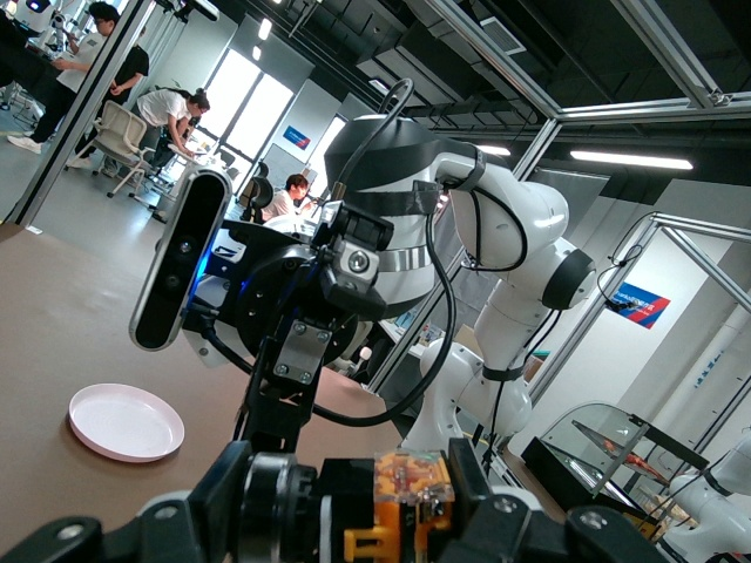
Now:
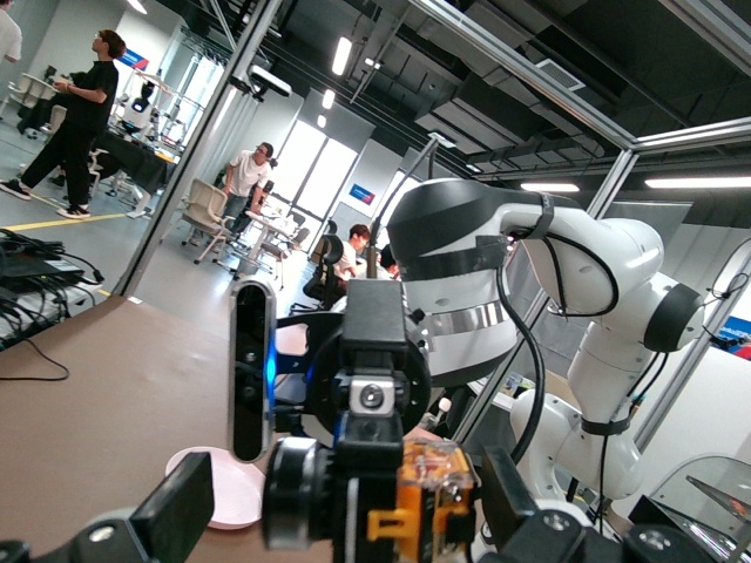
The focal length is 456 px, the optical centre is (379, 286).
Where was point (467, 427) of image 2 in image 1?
[383, 374]
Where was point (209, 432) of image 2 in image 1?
[119, 370]
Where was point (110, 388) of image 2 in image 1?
[4, 322]
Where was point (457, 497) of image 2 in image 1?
moved
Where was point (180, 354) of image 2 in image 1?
[87, 291]
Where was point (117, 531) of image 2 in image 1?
on the gripper
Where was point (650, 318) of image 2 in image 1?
[550, 278]
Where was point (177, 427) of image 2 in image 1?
[83, 364]
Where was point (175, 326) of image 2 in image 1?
[83, 261]
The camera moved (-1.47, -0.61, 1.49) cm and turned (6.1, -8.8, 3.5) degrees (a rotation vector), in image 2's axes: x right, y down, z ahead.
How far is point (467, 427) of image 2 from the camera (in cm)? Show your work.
Same point in image 1: (383, 374)
Lens distortion: small
Corrected for the turn = (383, 374) rotated by (-6.1, 8.8, -3.5) degrees = (462, 425)
Disparity in x = 462 − 467 = -5 px, too small to triangulate
Depth ≈ 158.3 cm
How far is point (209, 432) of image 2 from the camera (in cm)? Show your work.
Same point in image 1: (119, 370)
Lens distortion: small
Corrected for the turn = (119, 370) rotated by (-6.1, 8.8, -3.5) degrees = (206, 427)
Disparity in y = 427 − 432 = -5 px, too small to triangulate
Depth ≈ 93.0 cm
